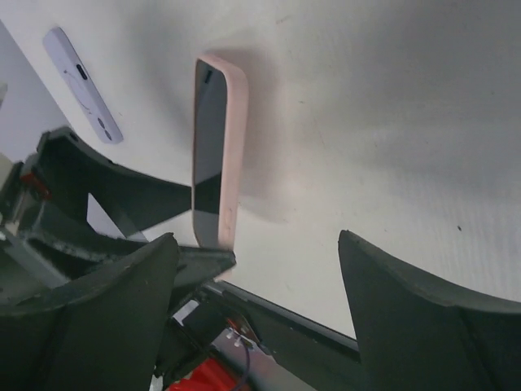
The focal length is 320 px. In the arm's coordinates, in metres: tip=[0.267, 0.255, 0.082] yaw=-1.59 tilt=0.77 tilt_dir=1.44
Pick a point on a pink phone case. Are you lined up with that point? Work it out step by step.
Pink phone case: pixel (231, 147)
Where the gripper would land, going straight down: (345, 164)
Gap right in the picture ~ -0.049 m
Gap up in the picture ~ 0.011 m
Picture right, in the arm's axes = (cos(yaw), sin(yaw)) = (cos(-1.59), sin(-1.59)) = (-0.019, -1.000)
Picture up, in the arm's axes = (-sin(yaw), cos(yaw)) = (1.000, -0.019)
Move = gap right * picture right + gap up * picture up = -0.049 * (-0.019, -1.000) + 0.011 * (1.000, -0.019) = (0.012, 0.049) m
Goal = tip + move = (0.267, 0.255) + (0.012, 0.049) = (0.279, 0.304) m
Distance to move = sqrt(0.012**2 + 0.049**2) = 0.050 m
Lined up (within 0.02 m)? 0.050 >= 0.02, so no
